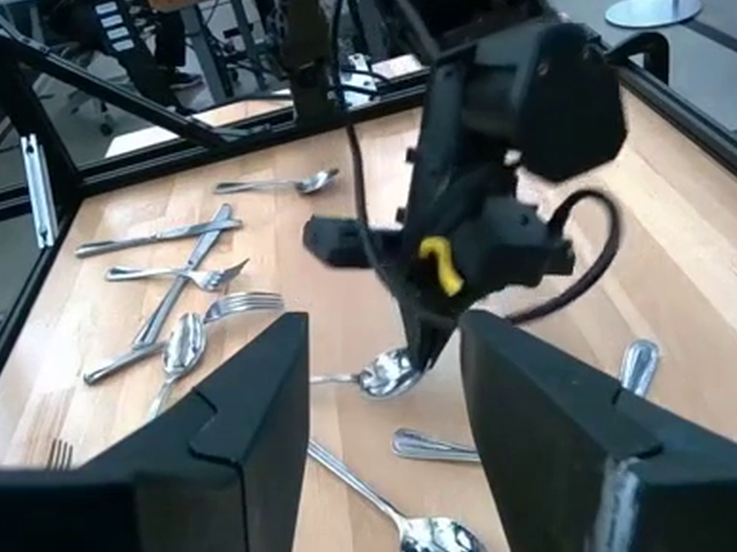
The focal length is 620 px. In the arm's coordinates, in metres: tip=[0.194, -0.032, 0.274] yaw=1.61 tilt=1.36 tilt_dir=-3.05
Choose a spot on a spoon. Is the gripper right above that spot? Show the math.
Spoon: pixel (385, 374)
Where the gripper would land: below the image
Gap right in the image ≈ -0.028 m
Gap up in the image ≈ 0.254 m
Image right, in the arm's axes = (cos(yaw), sin(yaw)) = (cos(1.61), sin(1.61)) = (-0.039, 0.999)
Image up, in the arm's axes = (-sin(yaw), cos(yaw)) = (-0.999, -0.039)
Move = gap right × image right + gap up × image up = -0.028 × (-0.039, 0.999) + 0.254 × (-0.999, -0.039) = (-0.253, -0.038) m
New position = tip + move = (0.194, -0.032) + (-0.253, -0.038) = (-0.059, -0.070) m
Length of the move = √((-0.253)² + (-0.038)²) = 0.256 m
Lined up (within 0.02 m)? 0.256 ≥ 0.02, so no
